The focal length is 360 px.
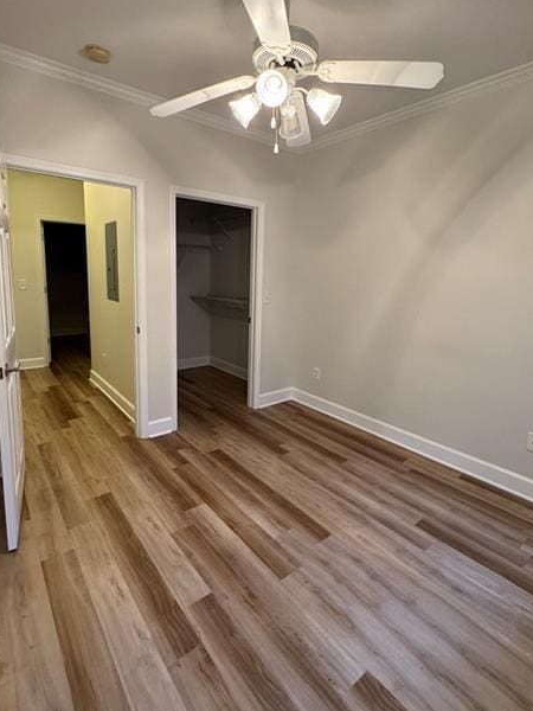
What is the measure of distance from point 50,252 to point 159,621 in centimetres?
773

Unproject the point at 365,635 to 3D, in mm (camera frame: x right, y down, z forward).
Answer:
(403, 1117, 1591)

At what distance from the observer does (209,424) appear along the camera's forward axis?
3483 mm

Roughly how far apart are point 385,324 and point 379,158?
4.58 ft

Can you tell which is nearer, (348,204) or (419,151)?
(419,151)

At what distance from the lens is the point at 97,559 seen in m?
1.93

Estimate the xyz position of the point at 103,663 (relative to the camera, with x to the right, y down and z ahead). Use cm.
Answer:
(-59, 111, 146)

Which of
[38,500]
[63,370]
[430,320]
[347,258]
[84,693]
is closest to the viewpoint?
[84,693]

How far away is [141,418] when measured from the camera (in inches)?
122

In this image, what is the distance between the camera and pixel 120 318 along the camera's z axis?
3543 mm

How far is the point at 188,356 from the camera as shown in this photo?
5.50 metres

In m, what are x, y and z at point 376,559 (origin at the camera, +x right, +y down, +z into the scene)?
(0.56, 1.03, 1.97)

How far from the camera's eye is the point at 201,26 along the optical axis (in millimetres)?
1745

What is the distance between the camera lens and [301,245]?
3679 millimetres

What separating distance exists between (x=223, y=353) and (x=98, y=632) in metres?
4.00

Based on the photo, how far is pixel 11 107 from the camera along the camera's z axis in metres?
2.08

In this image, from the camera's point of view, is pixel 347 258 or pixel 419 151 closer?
pixel 419 151

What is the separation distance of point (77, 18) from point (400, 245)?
2.50 metres

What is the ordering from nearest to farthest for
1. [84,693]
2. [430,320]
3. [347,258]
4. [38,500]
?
[84,693] < [38,500] < [430,320] < [347,258]

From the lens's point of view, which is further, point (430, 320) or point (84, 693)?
point (430, 320)

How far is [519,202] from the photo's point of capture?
2198 mm

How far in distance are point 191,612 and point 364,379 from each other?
2.24 metres

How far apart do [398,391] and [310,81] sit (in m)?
2.44
